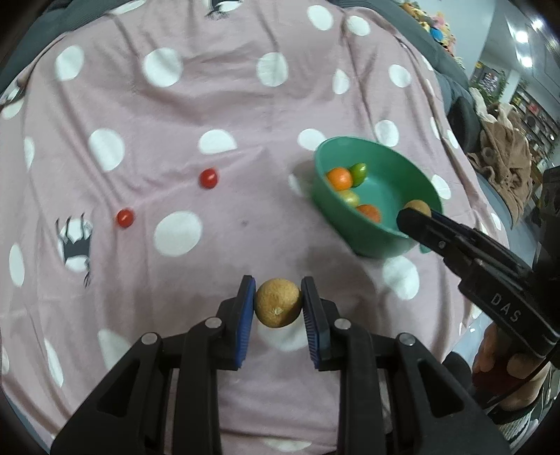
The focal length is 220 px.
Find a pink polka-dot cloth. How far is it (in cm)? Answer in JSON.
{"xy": [160, 92], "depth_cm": 24.9}
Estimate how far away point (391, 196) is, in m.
0.35
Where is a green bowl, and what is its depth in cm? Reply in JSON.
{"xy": [393, 182], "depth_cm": 34.3}
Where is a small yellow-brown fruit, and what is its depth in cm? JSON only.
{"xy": [279, 300], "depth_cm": 10.1}
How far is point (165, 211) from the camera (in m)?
0.28
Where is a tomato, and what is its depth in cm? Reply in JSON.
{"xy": [339, 177], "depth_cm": 30.5}
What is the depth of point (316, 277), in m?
0.23
